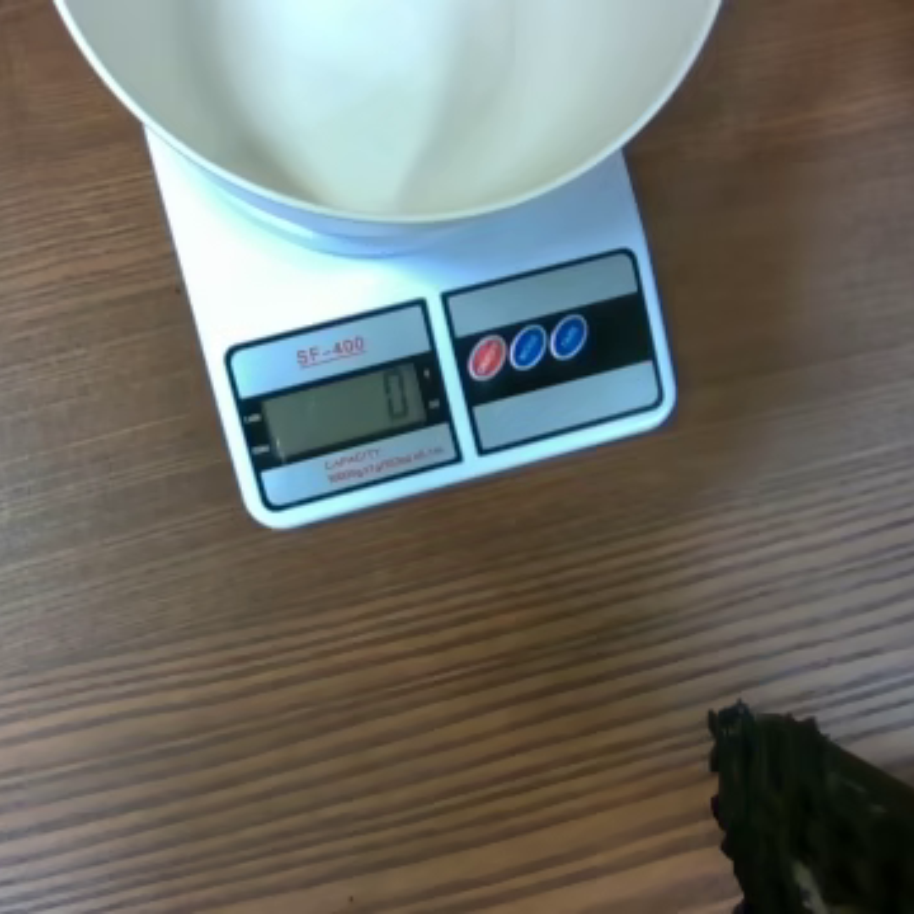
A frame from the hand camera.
The small scale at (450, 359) is at a depth of 10.7 inches.
Compared with the jaws, the small scale is off to the right.
The depth of the display is 10.6 inches.
The off-center distance of the display from the gripper centerline is 0.3 inches to the left.
